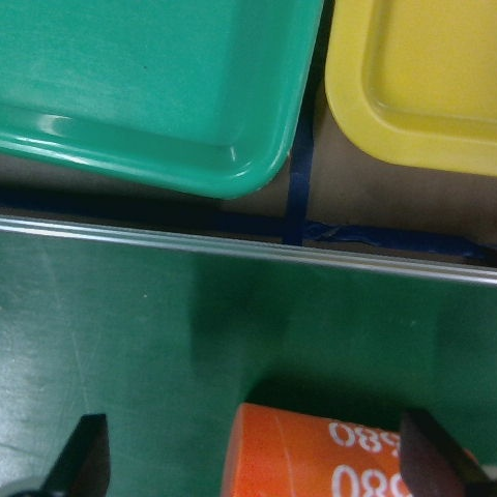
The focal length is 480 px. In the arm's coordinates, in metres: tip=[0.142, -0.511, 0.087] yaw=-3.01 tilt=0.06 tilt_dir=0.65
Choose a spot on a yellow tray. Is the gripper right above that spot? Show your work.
Yellow tray: at (435, 83)
Going straight down, the gripper lands at: (250, 418)
Offset right in the image ≈ 0.087 m
Offset up in the image ≈ 0.121 m
Image right, in the arm's axes = (cos(yaw), sin(yaw)) = (cos(-3.01), sin(-3.01)) = (-0.991, -0.131)
Image up, in the arm's axes = (-sin(yaw), cos(yaw)) = (0.131, -0.991)
Move = offset right · image right + offset up · image up = 0.087 · (-0.991, -0.131) + 0.121 · (0.131, -0.991) = (-0.070, -0.131) m
New position = tip + move = (0.142, -0.511) + (-0.070, -0.131) = (0.072, -0.642) m
Distance to move = √((-0.070)² + (-0.131)²) = 0.149 m
Lined up (within 0.02 m)? 0.149 ≥ 0.02, so no
